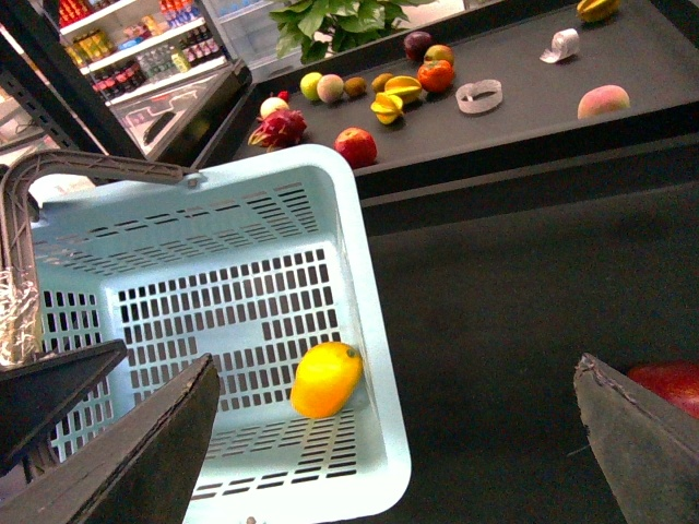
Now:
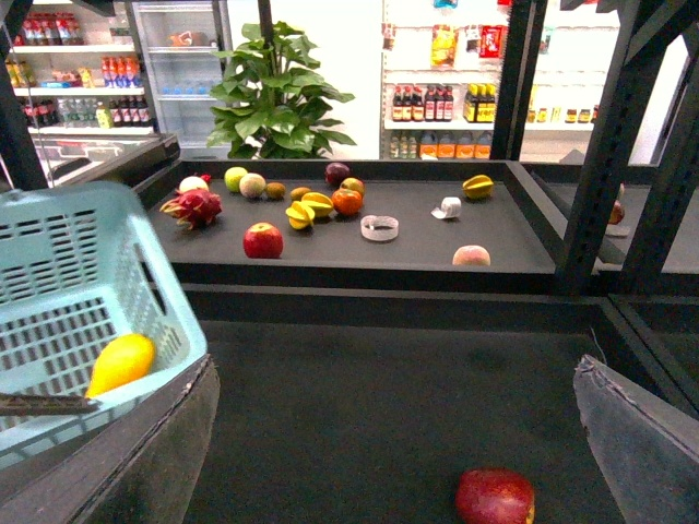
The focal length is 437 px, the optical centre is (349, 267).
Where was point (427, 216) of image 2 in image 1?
[536, 64]
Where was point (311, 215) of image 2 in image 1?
[399, 104]
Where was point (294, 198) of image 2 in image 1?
[376, 89]
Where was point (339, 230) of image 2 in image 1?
[433, 113]
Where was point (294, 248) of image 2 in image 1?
[388, 147]
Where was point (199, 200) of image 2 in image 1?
[281, 121]
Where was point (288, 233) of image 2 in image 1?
[379, 131]
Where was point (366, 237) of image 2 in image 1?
[466, 112]
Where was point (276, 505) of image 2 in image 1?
[425, 421]
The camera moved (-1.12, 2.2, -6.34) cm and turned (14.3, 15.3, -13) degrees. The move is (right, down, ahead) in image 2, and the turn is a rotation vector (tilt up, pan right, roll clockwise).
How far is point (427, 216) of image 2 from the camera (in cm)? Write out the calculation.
In image 1: (536, 64)
Lens distortion: small
With the camera's turn undone = (536, 64) rotated by (-14.3, -15.3, 13) degrees = (425, 222)
Shift in y = 222 − 216 = 6 px, too small to triangulate
Depth by eye ≈ 124.4 cm
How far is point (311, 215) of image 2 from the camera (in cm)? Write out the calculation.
In image 1: (399, 104)
Lens distortion: small
With the camera's turn undone = (399, 104) rotated by (-14.3, -15.3, 13) degrees = (304, 221)
Shift in x = 304 − 311 = -7 px, too small to triangulate
Depth by eye ≈ 118.0 cm
